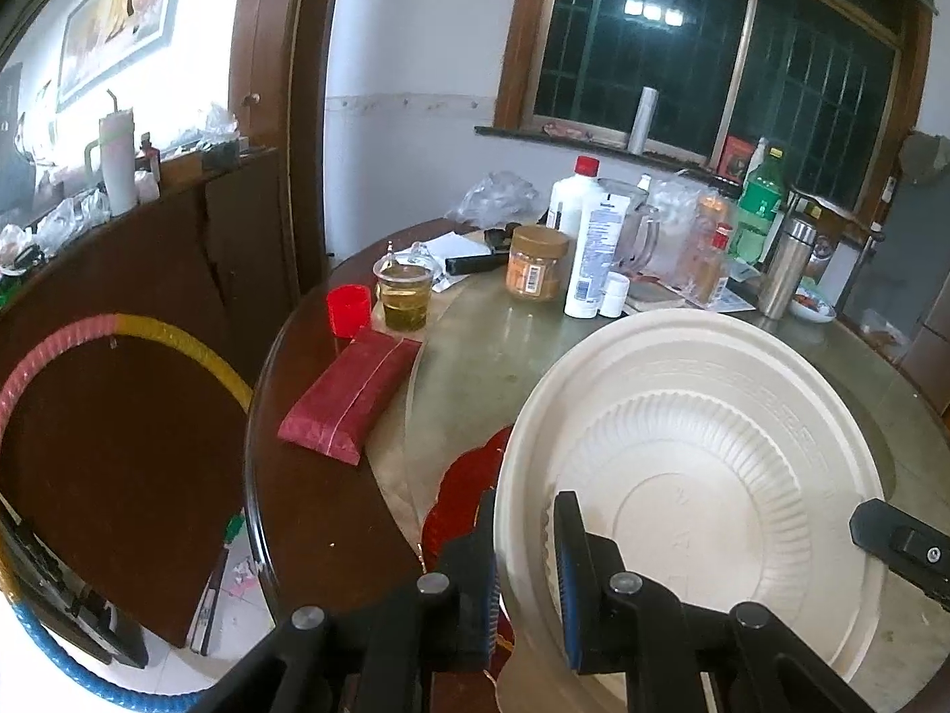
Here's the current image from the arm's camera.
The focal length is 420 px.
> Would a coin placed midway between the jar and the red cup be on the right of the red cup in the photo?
Yes.
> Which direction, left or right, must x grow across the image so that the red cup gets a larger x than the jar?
Left.
